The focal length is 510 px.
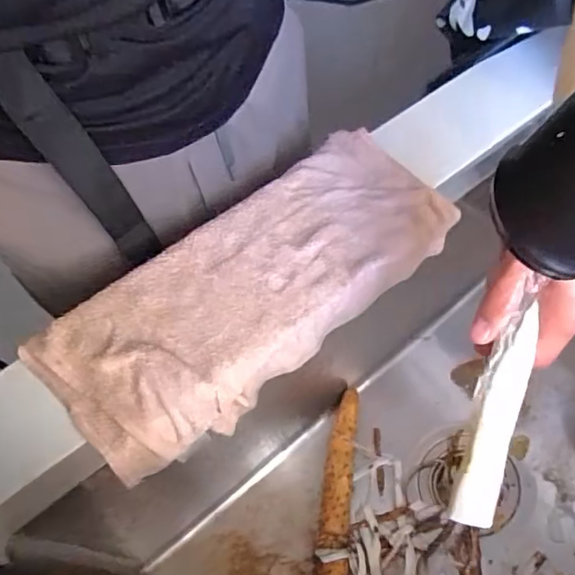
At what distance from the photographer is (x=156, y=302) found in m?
0.43

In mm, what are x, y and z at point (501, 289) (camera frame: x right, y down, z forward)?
(129, 1, 291)

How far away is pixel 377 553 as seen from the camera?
460 mm

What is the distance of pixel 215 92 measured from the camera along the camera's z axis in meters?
0.44

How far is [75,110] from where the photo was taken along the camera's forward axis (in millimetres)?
380

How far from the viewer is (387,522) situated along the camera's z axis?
483 millimetres

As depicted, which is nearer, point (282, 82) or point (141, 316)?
point (141, 316)

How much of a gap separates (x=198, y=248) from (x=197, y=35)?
154 millimetres

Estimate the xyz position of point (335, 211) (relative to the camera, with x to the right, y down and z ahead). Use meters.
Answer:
(0.047, -0.065, 0.469)

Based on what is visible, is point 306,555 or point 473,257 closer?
point 306,555

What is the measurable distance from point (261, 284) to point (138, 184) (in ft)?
0.41

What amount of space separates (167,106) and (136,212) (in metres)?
0.10

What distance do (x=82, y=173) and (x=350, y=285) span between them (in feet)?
0.69

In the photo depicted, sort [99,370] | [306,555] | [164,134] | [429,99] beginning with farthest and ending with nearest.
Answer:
1. [429,99]
2. [306,555]
3. [164,134]
4. [99,370]

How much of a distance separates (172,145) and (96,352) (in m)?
0.18

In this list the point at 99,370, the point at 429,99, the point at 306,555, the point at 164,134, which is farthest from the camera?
the point at 429,99

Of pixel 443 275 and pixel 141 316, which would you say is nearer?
pixel 141 316

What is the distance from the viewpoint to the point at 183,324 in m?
0.42

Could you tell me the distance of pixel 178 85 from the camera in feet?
1.35

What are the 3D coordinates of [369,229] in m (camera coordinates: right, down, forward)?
(0.075, -0.049, 0.456)

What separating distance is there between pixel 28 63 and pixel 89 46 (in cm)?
3.6

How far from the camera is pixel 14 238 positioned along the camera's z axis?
49.0 centimetres

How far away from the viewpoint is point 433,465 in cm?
52.1
